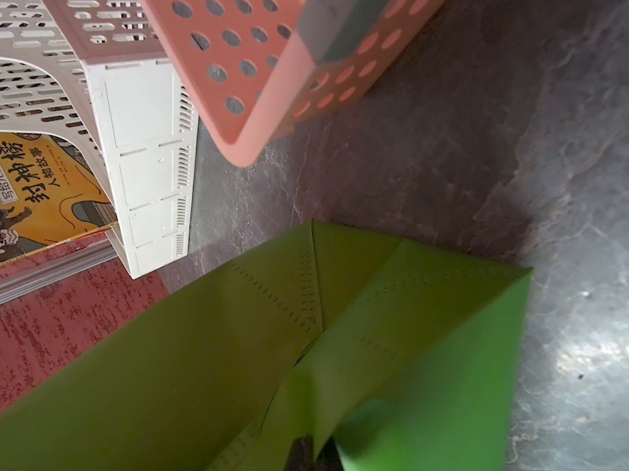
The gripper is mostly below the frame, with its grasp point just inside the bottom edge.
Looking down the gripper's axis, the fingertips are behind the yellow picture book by 26.1 cm.
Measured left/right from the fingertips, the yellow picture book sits 31.6 cm to the left.
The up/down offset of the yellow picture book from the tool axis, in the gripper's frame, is 1.1 cm up.
